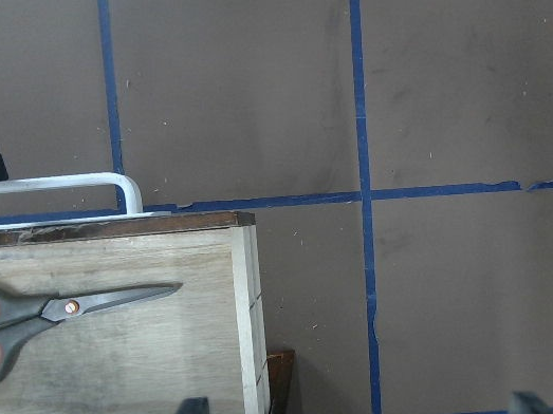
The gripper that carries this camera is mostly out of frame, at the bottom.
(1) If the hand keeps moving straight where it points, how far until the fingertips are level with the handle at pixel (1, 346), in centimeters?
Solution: Around 20.1 cm
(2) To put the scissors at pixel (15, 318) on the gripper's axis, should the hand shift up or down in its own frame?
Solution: Down
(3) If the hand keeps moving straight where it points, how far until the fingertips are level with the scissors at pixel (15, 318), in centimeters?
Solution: Around 20.3 cm
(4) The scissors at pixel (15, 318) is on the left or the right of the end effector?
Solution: Left
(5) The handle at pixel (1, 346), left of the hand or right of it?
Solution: Left
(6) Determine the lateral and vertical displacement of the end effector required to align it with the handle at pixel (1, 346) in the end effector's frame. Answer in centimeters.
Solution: Left 25.3 cm; down 5.2 cm
